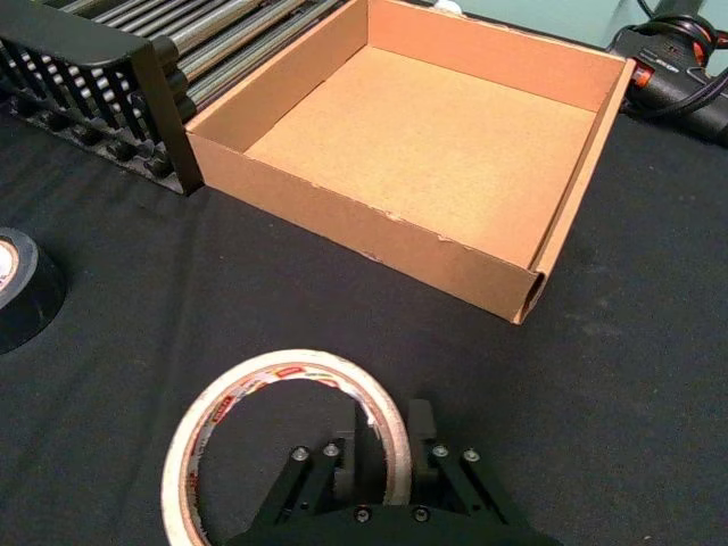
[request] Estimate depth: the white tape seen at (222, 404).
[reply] 18.5 centimeters
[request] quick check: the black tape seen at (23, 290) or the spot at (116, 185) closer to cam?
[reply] the black tape seen at (23, 290)
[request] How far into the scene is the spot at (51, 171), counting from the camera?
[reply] 27.9 centimeters
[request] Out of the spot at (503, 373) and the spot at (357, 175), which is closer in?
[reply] the spot at (503, 373)
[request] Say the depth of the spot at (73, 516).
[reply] 16.4 centimeters
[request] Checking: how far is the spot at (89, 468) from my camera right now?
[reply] 17.4 centimeters
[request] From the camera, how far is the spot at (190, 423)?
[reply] 17.7 centimeters
